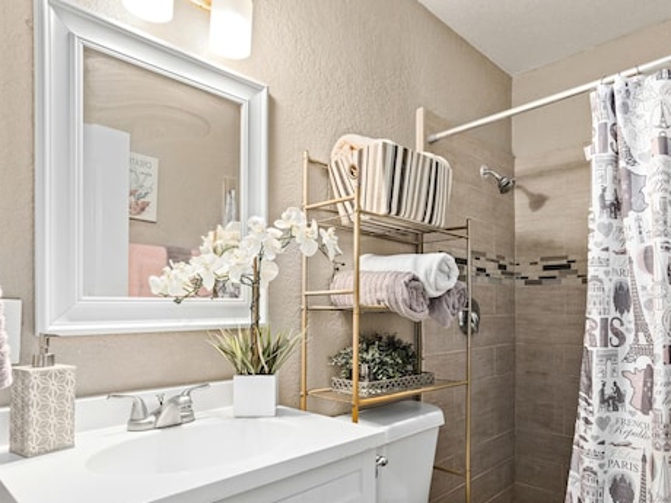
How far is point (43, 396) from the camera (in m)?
0.93
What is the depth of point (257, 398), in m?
1.28
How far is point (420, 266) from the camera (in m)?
1.45
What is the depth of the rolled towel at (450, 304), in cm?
152.1
